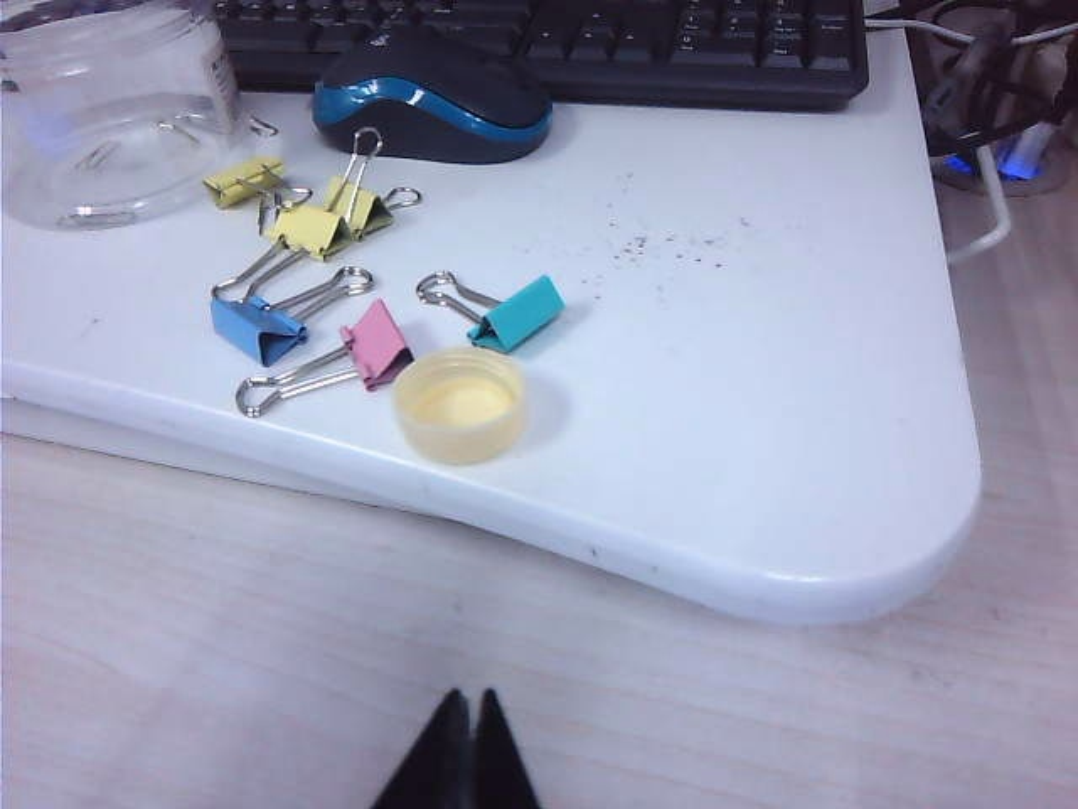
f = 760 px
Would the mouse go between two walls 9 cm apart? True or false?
true
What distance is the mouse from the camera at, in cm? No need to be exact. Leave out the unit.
29
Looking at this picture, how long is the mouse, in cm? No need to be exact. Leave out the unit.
9
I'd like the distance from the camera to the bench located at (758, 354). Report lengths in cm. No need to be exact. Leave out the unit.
22
